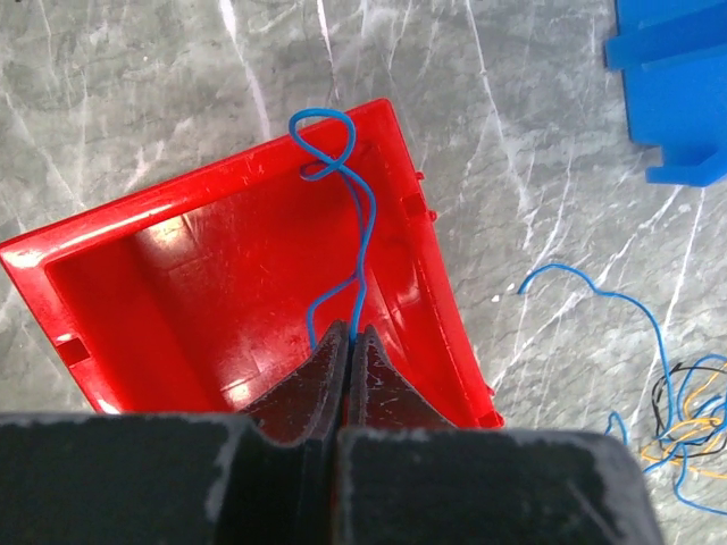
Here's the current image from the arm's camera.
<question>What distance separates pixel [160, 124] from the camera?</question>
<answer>21 centimetres</answer>
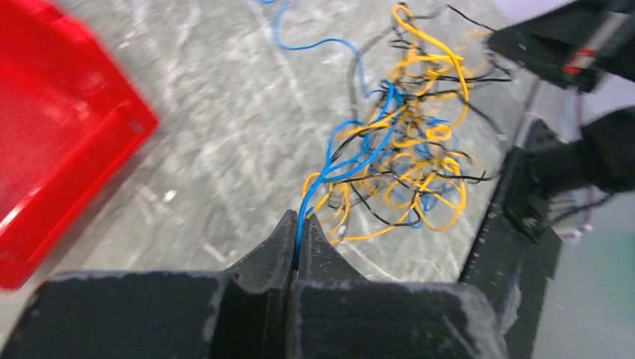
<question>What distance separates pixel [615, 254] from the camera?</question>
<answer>49 centimetres</answer>
